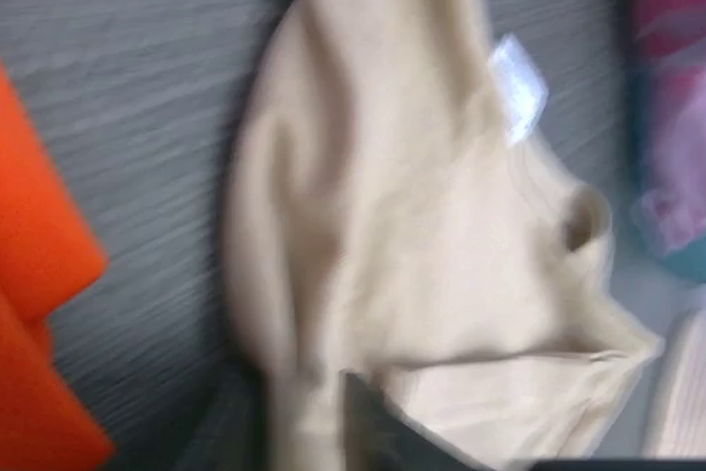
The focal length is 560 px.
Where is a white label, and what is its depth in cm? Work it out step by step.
Position in the image: (523, 87)
Opposite edges: (510, 34), (532, 131)
Size in pixels = √((532 − 510)² + (131 − 34)²) = 99 px
Physical size ≈ 4.2 cm
Depth = focal length × physical size / size in pixels = 560 × 4.2 / 99 = 23.8 cm
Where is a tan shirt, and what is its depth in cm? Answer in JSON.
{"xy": [412, 251], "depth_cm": 18.4}
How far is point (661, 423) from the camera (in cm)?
44.5
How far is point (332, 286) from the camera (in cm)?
14.6
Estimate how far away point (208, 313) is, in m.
0.141
